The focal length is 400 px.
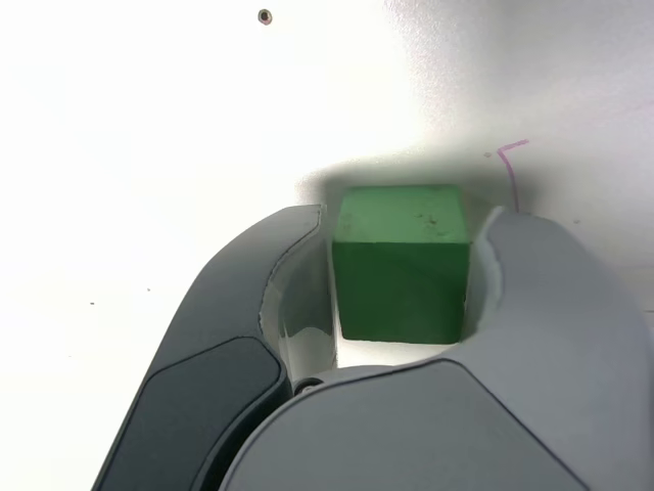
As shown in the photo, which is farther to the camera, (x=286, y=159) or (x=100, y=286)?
(x=100, y=286)

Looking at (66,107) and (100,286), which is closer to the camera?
(66,107)

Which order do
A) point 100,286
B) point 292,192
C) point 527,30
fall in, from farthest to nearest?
1. point 100,286
2. point 292,192
3. point 527,30

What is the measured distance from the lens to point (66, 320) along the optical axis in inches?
8.88

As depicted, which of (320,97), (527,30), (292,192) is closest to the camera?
(527,30)

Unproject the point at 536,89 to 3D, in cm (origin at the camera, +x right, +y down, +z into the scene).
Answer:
(6.5, -4.8, 12.1)

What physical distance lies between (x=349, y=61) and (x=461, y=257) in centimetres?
7.0

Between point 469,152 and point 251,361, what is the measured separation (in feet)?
0.34

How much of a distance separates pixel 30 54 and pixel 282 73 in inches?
3.72

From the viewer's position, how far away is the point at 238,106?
0.462 feet

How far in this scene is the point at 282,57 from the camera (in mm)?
130

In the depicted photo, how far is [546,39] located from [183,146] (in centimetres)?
12.7

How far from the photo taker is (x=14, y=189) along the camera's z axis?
0.590 ft

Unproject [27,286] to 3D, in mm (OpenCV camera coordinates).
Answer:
(-162, 22, 215)

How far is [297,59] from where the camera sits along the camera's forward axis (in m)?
0.13

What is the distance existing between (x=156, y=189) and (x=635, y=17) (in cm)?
17.0

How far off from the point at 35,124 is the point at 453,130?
162mm

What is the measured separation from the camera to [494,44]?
117 mm

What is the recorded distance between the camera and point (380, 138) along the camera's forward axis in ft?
0.45

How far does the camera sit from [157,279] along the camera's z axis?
0.639ft

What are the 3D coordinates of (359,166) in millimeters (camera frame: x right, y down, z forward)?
(13, -29, 145)

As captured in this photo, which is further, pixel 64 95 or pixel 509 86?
pixel 64 95

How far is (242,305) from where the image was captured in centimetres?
8.2
